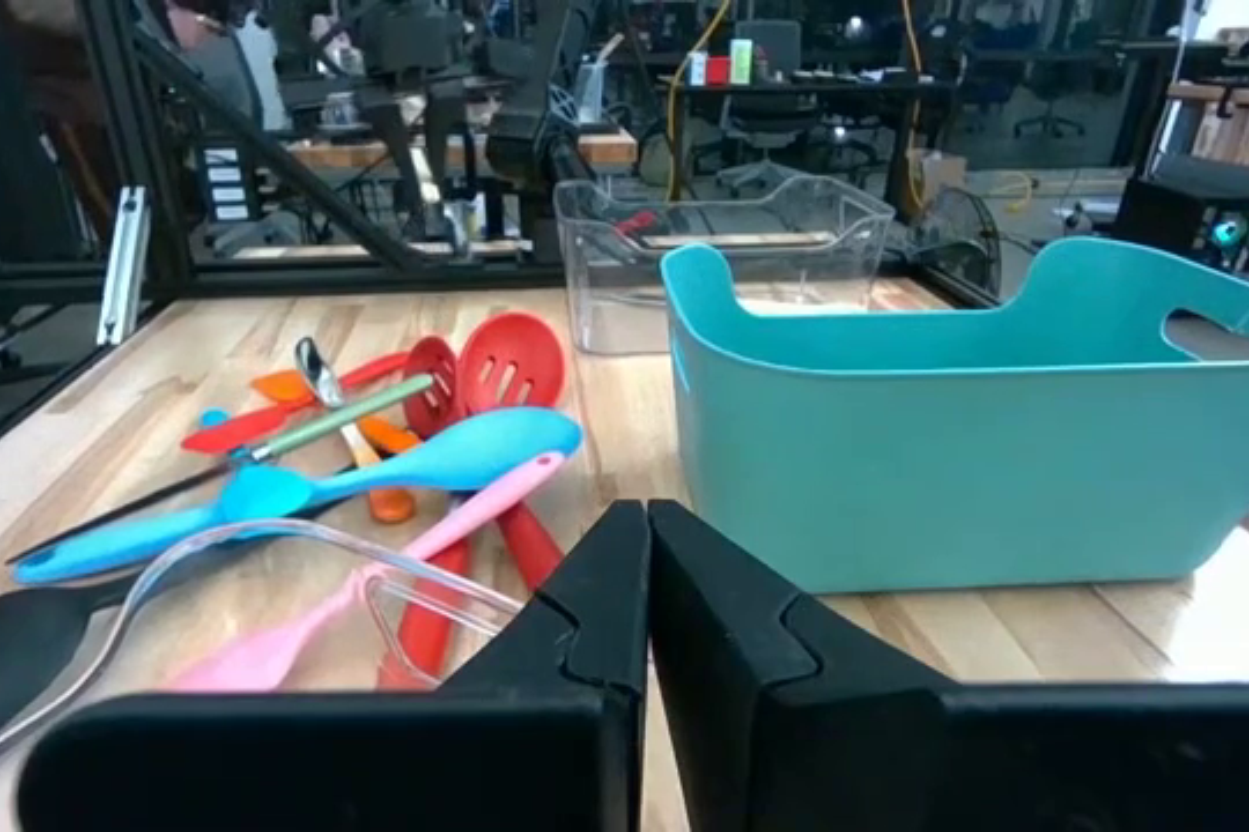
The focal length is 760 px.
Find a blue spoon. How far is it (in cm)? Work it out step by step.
Position in the image: (466, 458)
Edges: (51, 547), (579, 428)
Size in pixels = √((579 - 51)² + (547 - 428)²) = 541 px
Physical size ≈ 25.6 cm
Distance from the camera = focal length × physical size / size in pixels = 760 × 25.6 / 541 = 36.0 cm
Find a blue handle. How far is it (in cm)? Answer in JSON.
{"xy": [107, 551], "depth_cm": 34.2}
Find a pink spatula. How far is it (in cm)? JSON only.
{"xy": [250, 666], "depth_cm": 29.3}
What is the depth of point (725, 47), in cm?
349.3
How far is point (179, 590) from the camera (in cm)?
34.6
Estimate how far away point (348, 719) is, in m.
0.034
